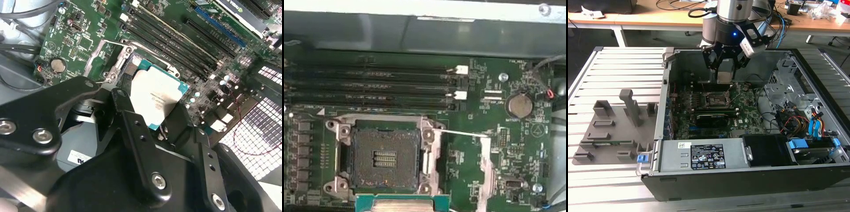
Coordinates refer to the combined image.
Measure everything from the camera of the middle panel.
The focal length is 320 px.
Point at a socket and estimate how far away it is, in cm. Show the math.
Location: (385, 157)
Opposite edges: (351, 157), (419, 159)
Size in pixels = √((419 − 351)² + (159 − 157)²) = 68 px
True size ≈ 5.8 cm
Depth = focal length × true size / size in pixels = 320 × 5.8 / 68 = 27.3 cm
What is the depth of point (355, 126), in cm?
27.6
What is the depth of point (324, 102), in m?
0.276
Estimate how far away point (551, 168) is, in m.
0.291
